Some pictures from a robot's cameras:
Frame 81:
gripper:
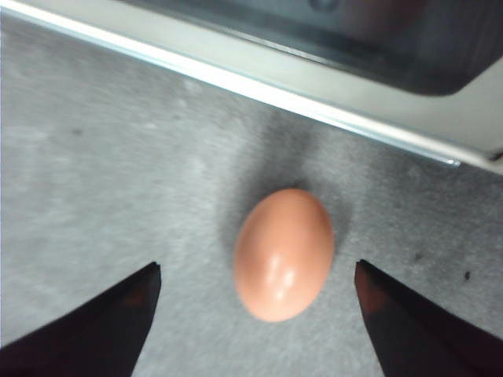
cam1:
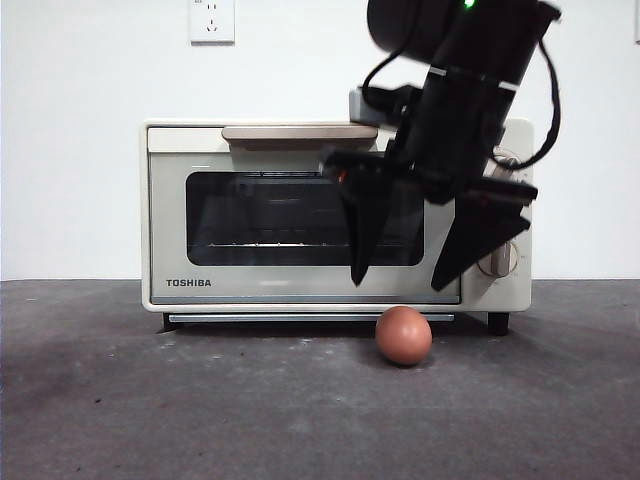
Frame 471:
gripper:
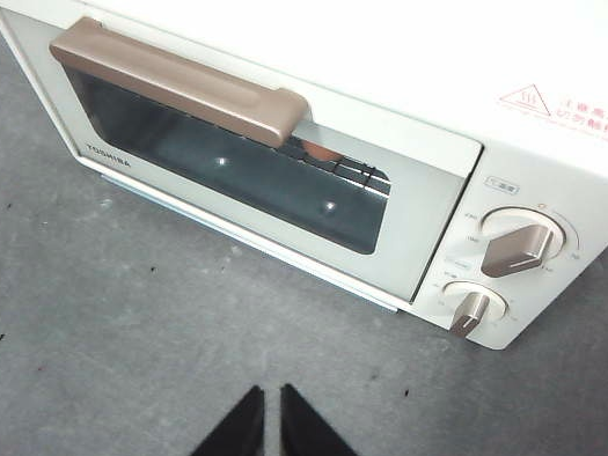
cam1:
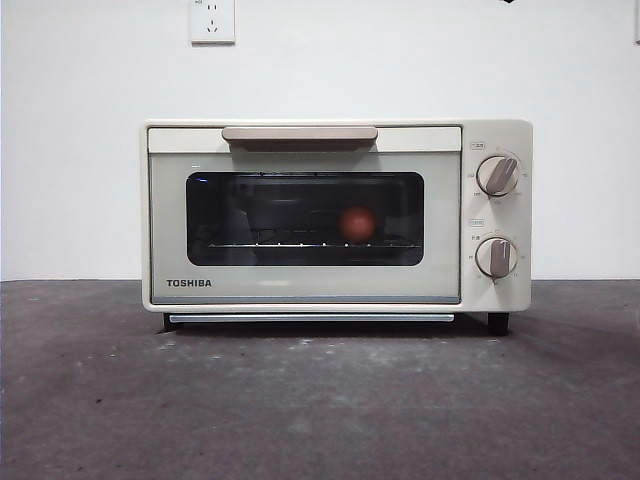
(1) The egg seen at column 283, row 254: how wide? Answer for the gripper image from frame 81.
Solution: That'd be about 4.4 centimeters.
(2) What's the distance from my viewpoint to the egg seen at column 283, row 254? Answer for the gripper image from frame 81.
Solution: It's 14.8 centimeters away.
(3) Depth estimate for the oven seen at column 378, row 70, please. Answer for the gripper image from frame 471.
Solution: Its depth is about 23.0 centimeters.
